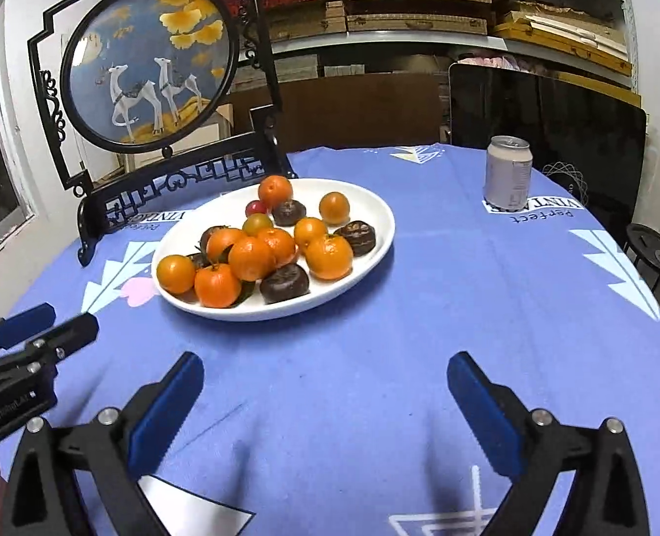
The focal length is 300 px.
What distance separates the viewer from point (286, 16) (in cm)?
82.5

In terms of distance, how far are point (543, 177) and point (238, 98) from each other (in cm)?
111.4

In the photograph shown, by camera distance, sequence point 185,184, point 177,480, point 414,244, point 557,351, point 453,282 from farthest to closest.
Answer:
point 185,184, point 414,244, point 453,282, point 557,351, point 177,480

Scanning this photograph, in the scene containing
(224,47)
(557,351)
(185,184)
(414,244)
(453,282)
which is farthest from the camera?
(185,184)

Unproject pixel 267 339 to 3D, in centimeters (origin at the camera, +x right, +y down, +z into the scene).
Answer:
(-4.9, 5.6, 23.1)

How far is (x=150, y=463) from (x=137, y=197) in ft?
1.63

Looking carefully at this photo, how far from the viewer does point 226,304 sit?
242 mm

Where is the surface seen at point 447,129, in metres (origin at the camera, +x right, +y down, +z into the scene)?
(0.446, -0.523, 0.989)

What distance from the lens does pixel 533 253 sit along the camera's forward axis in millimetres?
272

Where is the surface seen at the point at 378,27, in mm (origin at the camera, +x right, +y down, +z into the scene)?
(179, -866, 821)

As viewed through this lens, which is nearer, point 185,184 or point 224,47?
point 224,47

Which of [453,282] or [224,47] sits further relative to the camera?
[224,47]

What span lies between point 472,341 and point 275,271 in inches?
6.56

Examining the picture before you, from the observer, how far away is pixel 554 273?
0.24 meters

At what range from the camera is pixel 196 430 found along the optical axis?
16.9 cm

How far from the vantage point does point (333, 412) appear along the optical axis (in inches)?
6.95

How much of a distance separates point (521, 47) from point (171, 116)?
1208 mm

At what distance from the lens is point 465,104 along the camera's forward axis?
2.757ft

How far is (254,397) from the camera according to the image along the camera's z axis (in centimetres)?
18.9

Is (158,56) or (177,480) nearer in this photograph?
(177,480)

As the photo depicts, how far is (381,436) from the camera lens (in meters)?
0.16

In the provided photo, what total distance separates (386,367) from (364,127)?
1.04 m

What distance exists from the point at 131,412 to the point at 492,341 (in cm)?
22.5
